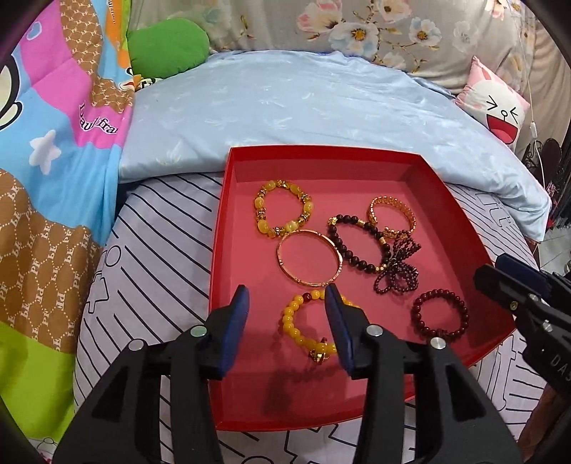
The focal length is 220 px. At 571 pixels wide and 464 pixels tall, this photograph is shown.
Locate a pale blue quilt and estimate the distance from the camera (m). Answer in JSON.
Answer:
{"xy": [303, 107], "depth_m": 0.319}

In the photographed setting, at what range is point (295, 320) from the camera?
158mm

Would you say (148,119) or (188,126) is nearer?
(188,126)

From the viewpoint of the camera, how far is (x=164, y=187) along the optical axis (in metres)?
0.24

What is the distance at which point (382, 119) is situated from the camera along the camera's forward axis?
32.4 cm

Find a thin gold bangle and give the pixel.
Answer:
[309,258]

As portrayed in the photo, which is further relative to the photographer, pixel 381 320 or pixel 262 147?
pixel 262 147

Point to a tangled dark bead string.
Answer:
(398,268)

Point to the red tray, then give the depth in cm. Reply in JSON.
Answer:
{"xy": [218, 250], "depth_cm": 14.8}

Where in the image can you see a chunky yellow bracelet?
(282,213)

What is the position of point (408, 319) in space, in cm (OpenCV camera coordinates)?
(10.6, 7.6, 15.7)

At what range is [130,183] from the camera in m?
0.25

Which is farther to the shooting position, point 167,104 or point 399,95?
point 399,95

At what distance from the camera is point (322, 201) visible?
23.4 centimetres

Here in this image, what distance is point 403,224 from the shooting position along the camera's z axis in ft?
0.73

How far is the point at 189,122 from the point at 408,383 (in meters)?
0.40

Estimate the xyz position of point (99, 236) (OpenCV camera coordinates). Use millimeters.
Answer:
(-228, 5, 196)

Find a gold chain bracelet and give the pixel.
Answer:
(393,214)

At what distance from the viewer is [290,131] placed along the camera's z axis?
0.872 feet

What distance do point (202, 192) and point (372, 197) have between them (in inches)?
7.86

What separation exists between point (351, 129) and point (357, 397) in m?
0.32

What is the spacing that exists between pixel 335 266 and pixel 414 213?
131mm

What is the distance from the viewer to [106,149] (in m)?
0.23
